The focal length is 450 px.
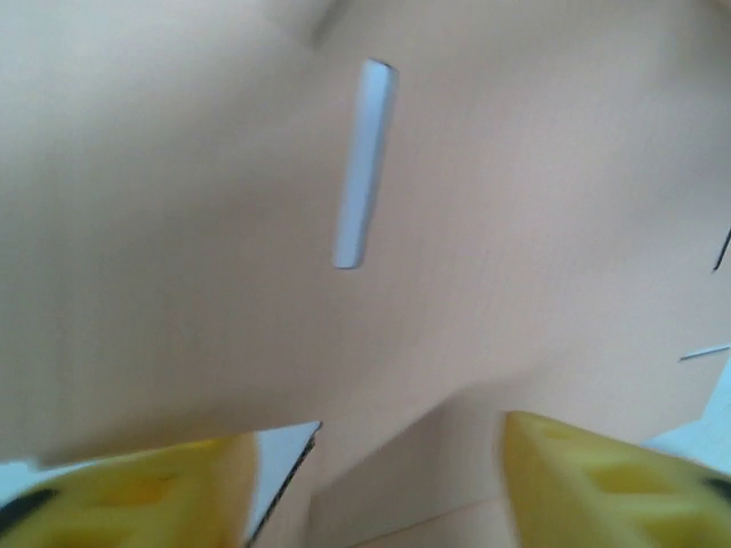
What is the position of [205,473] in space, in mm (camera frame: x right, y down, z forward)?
(-25, 32, 70)

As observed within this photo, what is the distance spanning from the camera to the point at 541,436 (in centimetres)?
7.7

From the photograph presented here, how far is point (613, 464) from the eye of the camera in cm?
6.9

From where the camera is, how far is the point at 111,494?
2.71 inches

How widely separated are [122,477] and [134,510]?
1.3 centimetres

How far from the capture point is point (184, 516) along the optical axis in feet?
0.21

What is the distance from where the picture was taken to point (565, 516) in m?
0.06

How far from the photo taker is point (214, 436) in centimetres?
8.1

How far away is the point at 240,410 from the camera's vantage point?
81mm

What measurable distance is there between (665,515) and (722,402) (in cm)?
19.3

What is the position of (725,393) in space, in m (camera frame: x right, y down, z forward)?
(0.165, 0.054, 0.201)

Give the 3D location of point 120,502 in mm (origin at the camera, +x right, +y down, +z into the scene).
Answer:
(-38, 36, 71)

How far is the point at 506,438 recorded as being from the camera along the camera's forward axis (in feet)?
0.29

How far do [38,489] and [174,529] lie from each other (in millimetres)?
23

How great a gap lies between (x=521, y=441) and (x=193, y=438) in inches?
2.33

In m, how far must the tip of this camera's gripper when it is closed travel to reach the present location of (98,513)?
0.05

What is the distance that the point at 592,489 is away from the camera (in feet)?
0.20

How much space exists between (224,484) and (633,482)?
0.07 metres
